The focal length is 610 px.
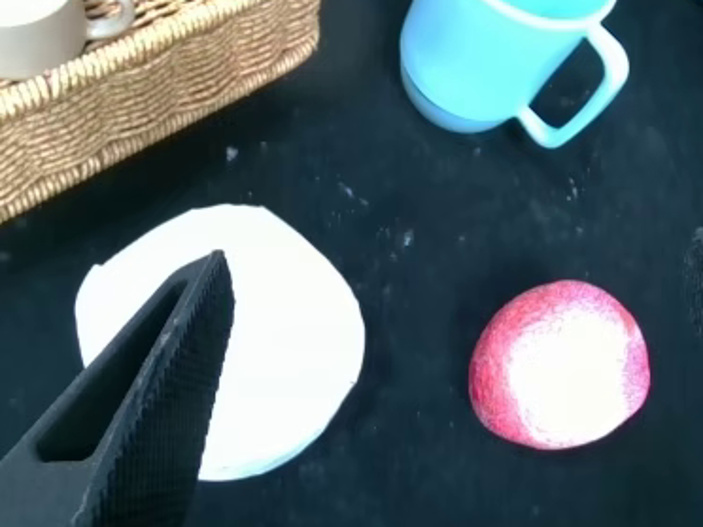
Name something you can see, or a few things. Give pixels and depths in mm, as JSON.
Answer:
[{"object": "peach", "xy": [560, 365], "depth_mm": 220}]

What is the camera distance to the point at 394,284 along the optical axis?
11.01 inches

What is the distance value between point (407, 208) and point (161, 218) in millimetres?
111

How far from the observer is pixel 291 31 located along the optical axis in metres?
0.287

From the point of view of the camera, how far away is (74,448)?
7.9 centimetres

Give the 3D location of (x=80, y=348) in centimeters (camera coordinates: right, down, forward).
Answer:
(-10.6, 3.4, 24.9)

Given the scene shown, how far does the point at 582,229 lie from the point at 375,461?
0.523ft

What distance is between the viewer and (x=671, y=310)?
11.86 inches

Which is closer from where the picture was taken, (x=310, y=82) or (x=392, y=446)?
(x=392, y=446)

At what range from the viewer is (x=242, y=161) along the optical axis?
0.945 ft

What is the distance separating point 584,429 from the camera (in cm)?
22.5

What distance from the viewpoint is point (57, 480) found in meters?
0.072

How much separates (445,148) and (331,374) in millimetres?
138

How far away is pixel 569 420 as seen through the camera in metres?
0.223

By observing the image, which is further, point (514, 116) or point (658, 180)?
point (658, 180)

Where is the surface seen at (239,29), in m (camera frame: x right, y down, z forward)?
(-0.045, -0.095, 0.256)

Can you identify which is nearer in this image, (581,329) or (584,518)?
(581,329)

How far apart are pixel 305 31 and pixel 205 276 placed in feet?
0.719
